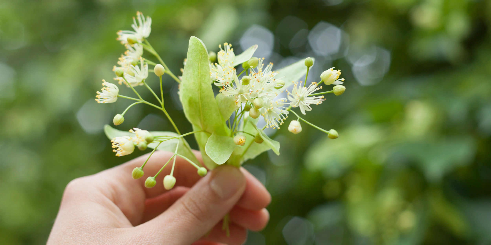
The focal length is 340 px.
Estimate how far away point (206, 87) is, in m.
0.160
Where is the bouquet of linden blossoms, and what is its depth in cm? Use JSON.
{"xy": [207, 110], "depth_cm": 16.7}
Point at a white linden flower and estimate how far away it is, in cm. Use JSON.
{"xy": [304, 97], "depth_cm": 15.7}
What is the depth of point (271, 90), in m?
0.157
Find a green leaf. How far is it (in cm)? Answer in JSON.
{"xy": [200, 91], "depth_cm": 16.2}
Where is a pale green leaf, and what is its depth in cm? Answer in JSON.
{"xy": [219, 148], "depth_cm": 16.1}
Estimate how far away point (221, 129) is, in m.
0.173
